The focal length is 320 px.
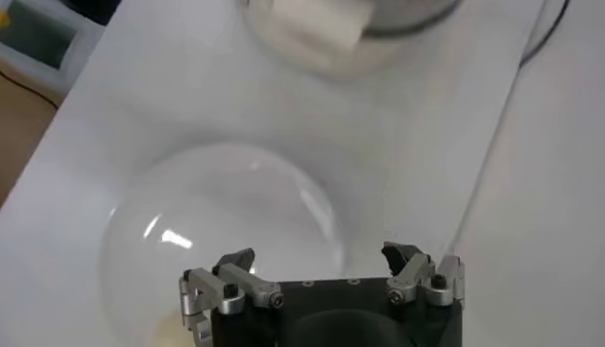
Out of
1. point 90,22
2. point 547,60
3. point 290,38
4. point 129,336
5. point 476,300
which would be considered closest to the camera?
point 290,38

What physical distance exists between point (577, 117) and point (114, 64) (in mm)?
770

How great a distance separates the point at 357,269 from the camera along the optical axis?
0.474 m

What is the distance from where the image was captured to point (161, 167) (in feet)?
1.331

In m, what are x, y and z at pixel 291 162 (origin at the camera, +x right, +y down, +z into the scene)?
(-0.016, -0.016, 0.461)

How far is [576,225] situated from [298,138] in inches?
21.17

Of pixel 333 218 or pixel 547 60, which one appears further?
pixel 547 60

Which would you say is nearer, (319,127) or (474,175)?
(319,127)

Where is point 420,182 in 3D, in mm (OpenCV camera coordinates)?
(188, 15, 505)

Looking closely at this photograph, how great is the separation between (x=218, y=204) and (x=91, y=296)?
0.194 m

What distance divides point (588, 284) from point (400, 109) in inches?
18.92

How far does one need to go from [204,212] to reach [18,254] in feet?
0.726

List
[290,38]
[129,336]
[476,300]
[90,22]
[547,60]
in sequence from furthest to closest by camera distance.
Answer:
1. [90,22]
2. [547,60]
3. [476,300]
4. [129,336]
5. [290,38]

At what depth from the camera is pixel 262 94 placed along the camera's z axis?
0.457 meters

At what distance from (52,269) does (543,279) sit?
75.5 cm

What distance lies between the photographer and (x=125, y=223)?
15.61 inches

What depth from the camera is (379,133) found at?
1.624 feet

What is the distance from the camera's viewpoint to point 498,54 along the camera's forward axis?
548mm

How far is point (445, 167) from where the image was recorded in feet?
1.692

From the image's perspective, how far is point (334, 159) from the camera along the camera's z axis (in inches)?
18.76

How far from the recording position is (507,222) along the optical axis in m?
0.530

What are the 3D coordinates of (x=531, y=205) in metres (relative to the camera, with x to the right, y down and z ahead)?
(0.401, 0.056, 0.546)
